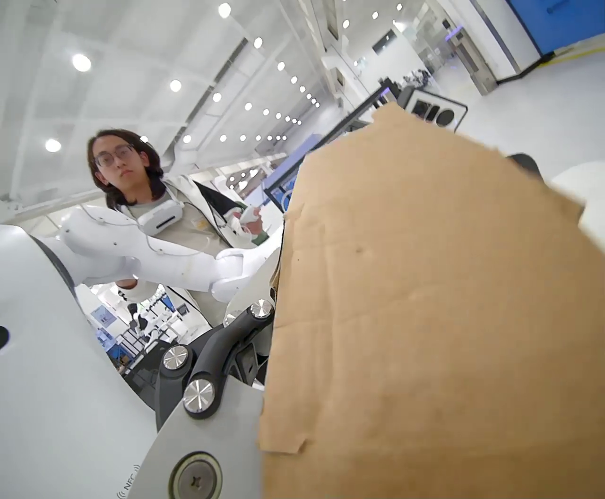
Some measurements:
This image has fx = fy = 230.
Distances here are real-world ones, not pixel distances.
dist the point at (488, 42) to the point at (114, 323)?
It comes to 668 cm.

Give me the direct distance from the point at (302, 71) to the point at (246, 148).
About 191 cm apart.

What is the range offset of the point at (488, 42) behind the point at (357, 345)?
I'd say 257 cm.

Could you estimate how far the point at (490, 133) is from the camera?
Somewhere near 228 cm.

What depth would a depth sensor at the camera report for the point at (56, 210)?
Maybe 346 cm.

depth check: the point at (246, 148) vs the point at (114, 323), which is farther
The point at (246, 148) lies farther out.

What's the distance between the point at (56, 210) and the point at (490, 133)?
Close to 598 cm.

